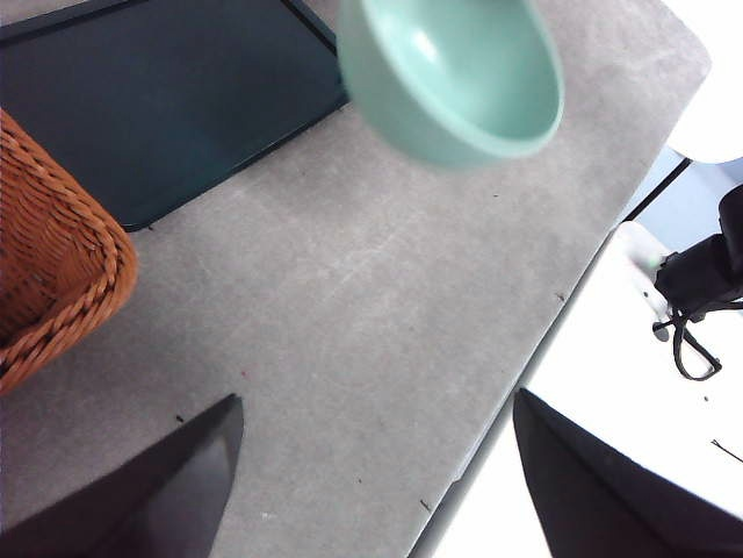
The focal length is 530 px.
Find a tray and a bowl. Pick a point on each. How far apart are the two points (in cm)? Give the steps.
Tray: at (152, 105), depth: about 36.9 cm
Bowl: at (453, 76), depth: about 36.7 cm
Gap in the image plane: about 21.0 cm
Depth gap = 36.9 - 36.7 = 0.2 cm
Straight-line distance = sqrt(gap in the image plane^2 + depth gap^2) = sqrt(21.0^2 + 0.2^2) = 21.0 cm
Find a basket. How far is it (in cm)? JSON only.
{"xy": [47, 280], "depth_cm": 28.9}
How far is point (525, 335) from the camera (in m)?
0.42
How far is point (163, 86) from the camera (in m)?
0.38
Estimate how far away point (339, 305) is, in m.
0.37
